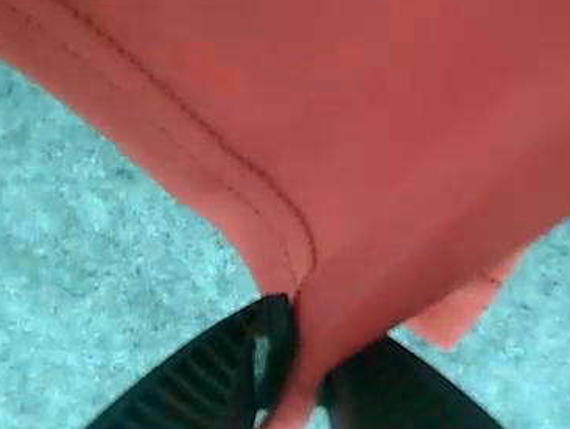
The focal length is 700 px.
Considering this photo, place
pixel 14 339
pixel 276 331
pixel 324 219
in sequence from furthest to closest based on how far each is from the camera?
pixel 14 339
pixel 324 219
pixel 276 331

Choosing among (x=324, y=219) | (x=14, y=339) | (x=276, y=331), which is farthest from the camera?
(x=14, y=339)

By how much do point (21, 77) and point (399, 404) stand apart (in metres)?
0.098

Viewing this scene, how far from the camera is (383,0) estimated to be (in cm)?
12.9

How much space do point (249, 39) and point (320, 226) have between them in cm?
4.1

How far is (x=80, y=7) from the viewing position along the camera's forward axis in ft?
0.430

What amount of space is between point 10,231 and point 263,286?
0.184ft

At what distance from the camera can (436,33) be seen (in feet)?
0.426

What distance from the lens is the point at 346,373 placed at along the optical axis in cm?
11.4

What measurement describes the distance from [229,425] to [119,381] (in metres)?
0.081

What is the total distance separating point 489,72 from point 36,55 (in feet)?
0.278

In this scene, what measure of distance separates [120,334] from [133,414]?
0.071m

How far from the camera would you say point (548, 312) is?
0.553 ft

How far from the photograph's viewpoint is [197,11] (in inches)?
5.15

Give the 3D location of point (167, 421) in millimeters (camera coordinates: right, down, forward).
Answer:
(-16, 28, 99)

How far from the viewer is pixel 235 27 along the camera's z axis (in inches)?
5.20

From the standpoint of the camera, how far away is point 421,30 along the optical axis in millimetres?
130

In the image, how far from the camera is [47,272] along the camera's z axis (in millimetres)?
162

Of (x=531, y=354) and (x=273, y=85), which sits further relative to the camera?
(x=531, y=354)

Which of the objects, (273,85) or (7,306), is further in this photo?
(7,306)

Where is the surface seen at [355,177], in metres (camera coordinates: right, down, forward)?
(0.014, -0.008, 0.142)

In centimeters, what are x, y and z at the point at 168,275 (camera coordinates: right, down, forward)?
(-2.6, 1.4, 16.2)

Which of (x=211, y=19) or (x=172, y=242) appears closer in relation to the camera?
(x=211, y=19)
